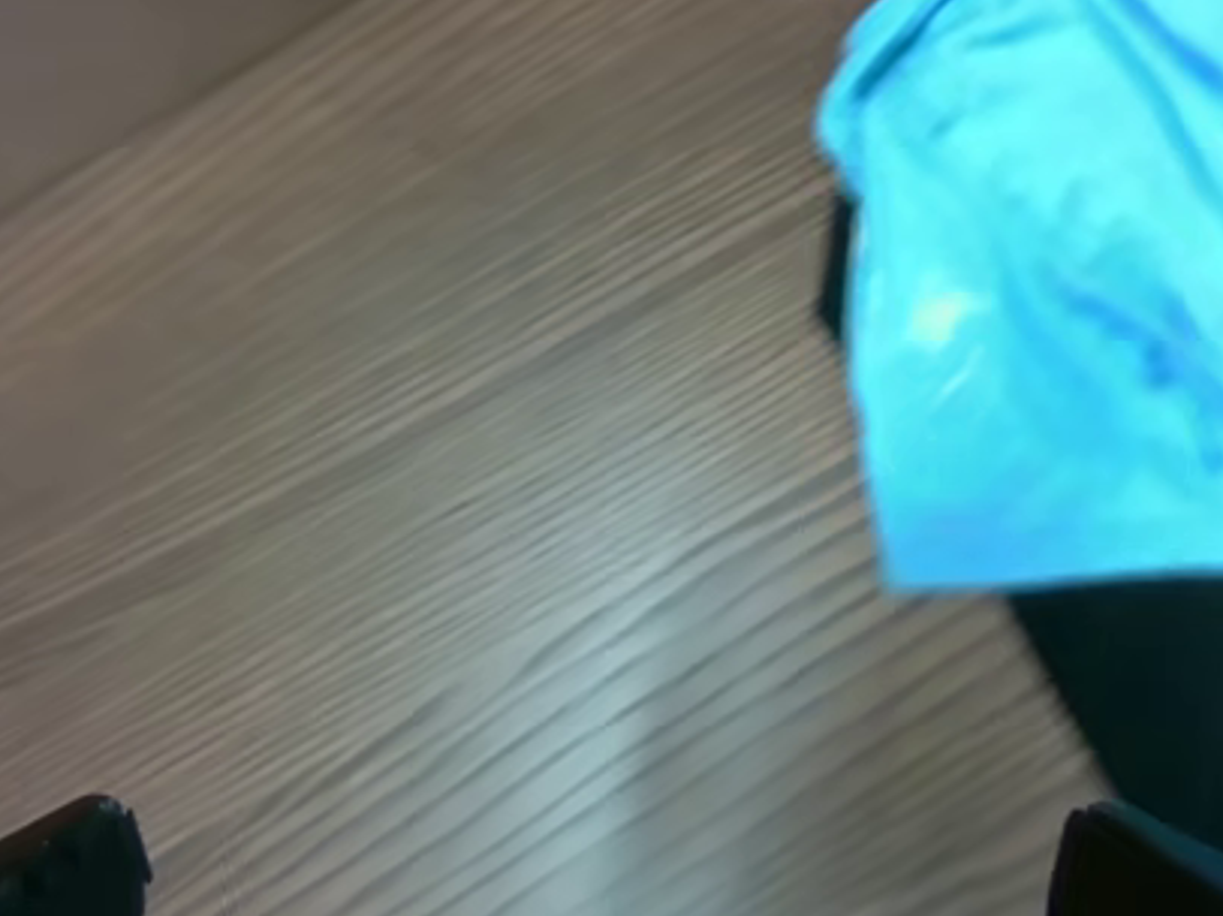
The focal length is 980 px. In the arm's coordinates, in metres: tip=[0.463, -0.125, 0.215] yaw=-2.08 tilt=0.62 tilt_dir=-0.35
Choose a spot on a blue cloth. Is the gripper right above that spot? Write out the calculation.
Blue cloth: at (1203, 164)
Where the gripper would land: (681, 724)
Gap right in the image ≈ 0.172 m
Gap up in the image ≈ 0.180 m
Image right, in the arm's axes = (cos(yaw), sin(yaw)) = (cos(-2.08), sin(-2.08)) = (-0.487, -0.873)
Image up, in the arm's axes = (-sin(yaw), cos(yaw)) = (0.873, -0.487)
Move = gap right × image right + gap up × image up = 0.172 × (-0.487, -0.873) + 0.180 × (0.873, -0.487) = (0.073, -0.238) m
Goal = tip + move = (0.463, -0.125) + (0.073, -0.238) = (0.536, -0.363) m
Length of the move = √(0.073² + (-0.238)²) = 0.249 m
Lined up (within 0.02 m)? 0.249 ≥ 0.02, so no
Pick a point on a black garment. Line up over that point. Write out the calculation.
Black garment: at (1191, 661)
Where the gripper would land: (681, 724)
Gap right in the image ≈ 0.155 m
Gap up in the image ≈ 0.020 m
Image right, in the arm's axes = (cos(yaw), sin(yaw)) = (cos(-2.08), sin(-2.08)) = (-0.487, -0.873)
Image up, in the arm's axes = (-sin(yaw), cos(yaw)) = (0.873, -0.487)
Move = gap right × image right + gap up × image up = 0.155 × (-0.487, -0.873) + 0.020 × (0.873, -0.487) = (-0.058, -0.145) m
Goal = tip + move = (0.463, -0.125) + (-0.058, -0.145) = (0.405, -0.270) m
Length of the move = √((-0.058)² + (-0.145)²) = 0.156 m
Already lined up (within 0.02 m)? 0.156 ≥ 0.02, so no
